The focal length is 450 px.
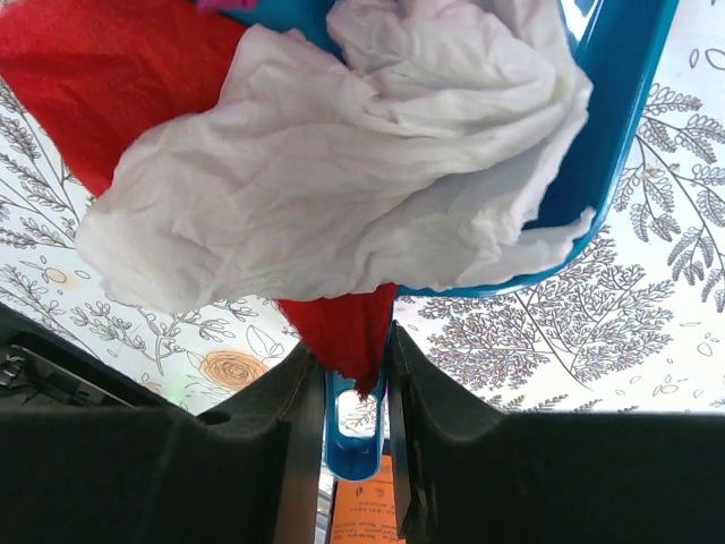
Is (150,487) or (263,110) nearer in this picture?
(150,487)

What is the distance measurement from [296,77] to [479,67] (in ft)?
0.11

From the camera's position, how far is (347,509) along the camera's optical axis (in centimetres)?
25.3

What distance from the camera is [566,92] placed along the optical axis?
0.08 meters

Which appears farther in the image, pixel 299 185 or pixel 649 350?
pixel 649 350

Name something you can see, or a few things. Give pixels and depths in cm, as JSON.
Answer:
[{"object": "white scrap", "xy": [340, 170], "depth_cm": 8.4}, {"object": "red scrap", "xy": [91, 81], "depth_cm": 9.3}]

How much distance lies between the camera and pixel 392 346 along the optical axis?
12.5 cm

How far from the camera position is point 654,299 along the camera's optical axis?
17.3 centimetres

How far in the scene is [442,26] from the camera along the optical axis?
0.08 metres

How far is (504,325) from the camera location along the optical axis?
0.632 feet

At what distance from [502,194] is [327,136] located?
34 millimetres

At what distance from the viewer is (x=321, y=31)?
99 mm

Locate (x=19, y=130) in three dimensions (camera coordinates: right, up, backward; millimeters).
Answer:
(-115, 49, -147)

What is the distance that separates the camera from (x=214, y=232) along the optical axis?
3.36 inches

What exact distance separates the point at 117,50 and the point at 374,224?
0.07 metres

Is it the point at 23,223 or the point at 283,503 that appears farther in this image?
the point at 23,223

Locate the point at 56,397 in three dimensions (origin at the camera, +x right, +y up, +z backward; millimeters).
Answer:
(-192, -75, -276)

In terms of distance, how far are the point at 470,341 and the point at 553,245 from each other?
118 millimetres
